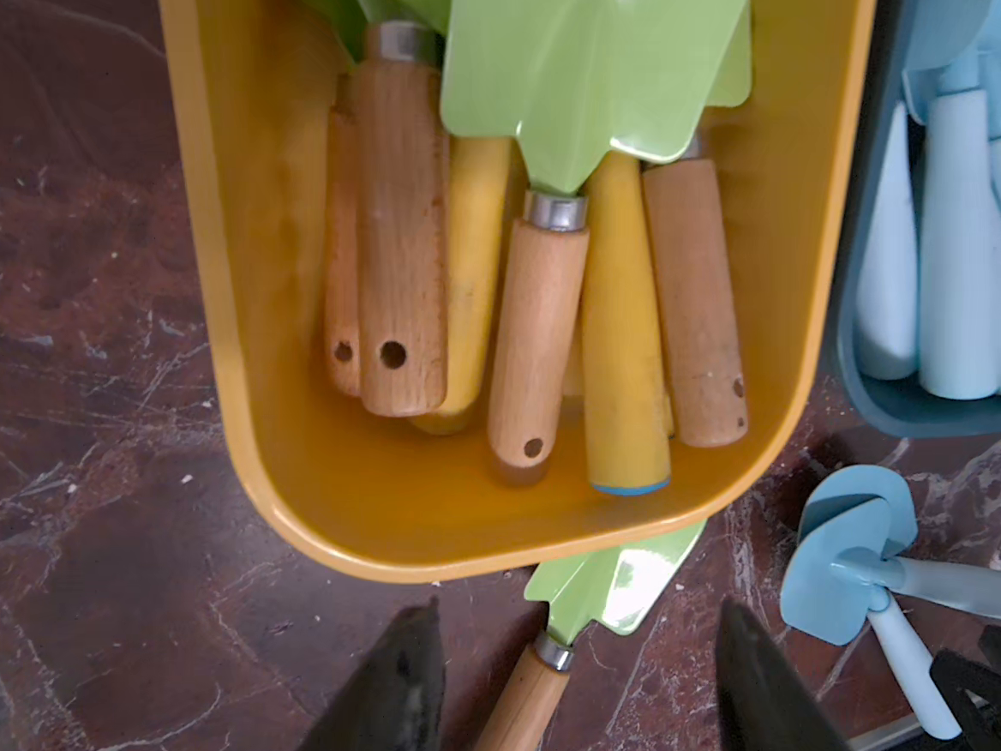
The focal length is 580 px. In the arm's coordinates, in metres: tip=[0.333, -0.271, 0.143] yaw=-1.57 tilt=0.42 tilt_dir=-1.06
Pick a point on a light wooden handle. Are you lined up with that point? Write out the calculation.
Light wooden handle: at (684, 195)
Where the gripper would land: (468, 407)
Gap right in the image ≈ 0.063 m
Gap up in the image ≈ 0.059 m
Image right, in the arm's axes = (cos(yaw), sin(yaw)) = (cos(-1.57), sin(-1.57)) = (0.001, -1.000)
Image up, in the arm's axes = (-sin(yaw), cos(yaw)) = (1.000, 0.001)
Move = gap right · image right + gap up · image up = 0.063 · (0.001, -1.000) + 0.059 · (1.000, 0.001) = (0.059, -0.063) m
Target = tip + move = (0.333, -0.271) + (0.059, -0.063) = (0.392, -0.334) m
Length of the move = √(0.059² + (-0.063)²) = 0.086 m
Lined up (within 0.02 m)? 0.086 ≥ 0.02, so no
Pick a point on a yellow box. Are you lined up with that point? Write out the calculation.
Yellow box: at (392, 502)
Where the gripper would land: (468, 407)
Gap right in the image ≈ -0.024 m
Gap up in the image ≈ -0.021 m
Image right, in the arm's axes = (cos(yaw), sin(yaw)) = (cos(-1.57), sin(-1.57)) = (0.001, -1.000)
Image up, in the arm's axes = (-sin(yaw), cos(yaw)) = (1.000, 0.001)
Move = gap right · image right + gap up · image up = -0.024 · (0.001, -1.000) + (-0.021) · (1.000, 0.001) = (-0.021, 0.024) m
Target = tip + move = (0.333, -0.271) + (-0.021, 0.024) = (0.312, -0.247) m
Length of the move = √((-0.021)² + 0.024²) = 0.032 m
Lined up (within 0.02 m)? 0.032 ≥ 0.02, so no
